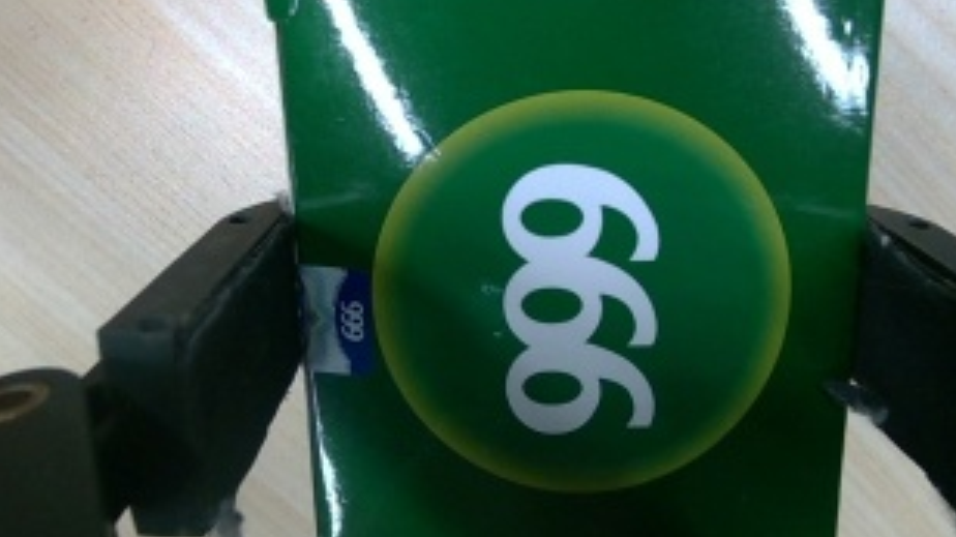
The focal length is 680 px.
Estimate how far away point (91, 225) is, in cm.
16.8
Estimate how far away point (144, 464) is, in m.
0.07
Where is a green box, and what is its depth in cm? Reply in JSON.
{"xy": [581, 122], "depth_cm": 8.2}
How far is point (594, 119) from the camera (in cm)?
8.1
